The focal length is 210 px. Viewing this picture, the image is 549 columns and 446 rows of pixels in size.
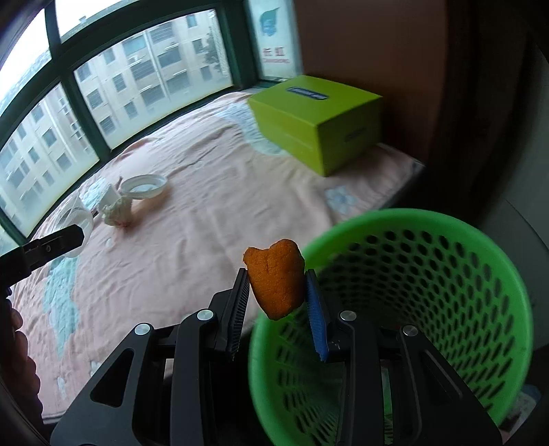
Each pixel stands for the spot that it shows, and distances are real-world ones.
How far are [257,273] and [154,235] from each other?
24.5 centimetres

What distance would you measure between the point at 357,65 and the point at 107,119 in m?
0.78

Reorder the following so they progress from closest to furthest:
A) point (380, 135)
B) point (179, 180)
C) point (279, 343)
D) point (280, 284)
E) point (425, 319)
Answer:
1. point (280, 284)
2. point (279, 343)
3. point (425, 319)
4. point (380, 135)
5. point (179, 180)

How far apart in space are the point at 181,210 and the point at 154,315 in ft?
0.55

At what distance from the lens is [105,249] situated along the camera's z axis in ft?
0.94

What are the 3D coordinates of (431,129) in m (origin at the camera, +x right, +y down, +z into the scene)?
(0.238, -0.142, 0.236)

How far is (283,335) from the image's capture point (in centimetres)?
16.7

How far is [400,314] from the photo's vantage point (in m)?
0.29

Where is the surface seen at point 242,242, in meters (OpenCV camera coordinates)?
(-0.040, 0.024, 0.249)

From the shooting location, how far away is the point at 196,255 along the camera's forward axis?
0.813 ft

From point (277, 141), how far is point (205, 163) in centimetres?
14.5

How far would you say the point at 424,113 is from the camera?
0.23 meters

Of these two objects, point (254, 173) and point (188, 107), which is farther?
point (188, 107)

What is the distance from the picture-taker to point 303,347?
0.685 feet

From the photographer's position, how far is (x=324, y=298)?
0.09m

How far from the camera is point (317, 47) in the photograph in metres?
0.30

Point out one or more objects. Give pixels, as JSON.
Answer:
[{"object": "green mesh basket", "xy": [429, 292]}]

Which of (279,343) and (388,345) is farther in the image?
(279,343)
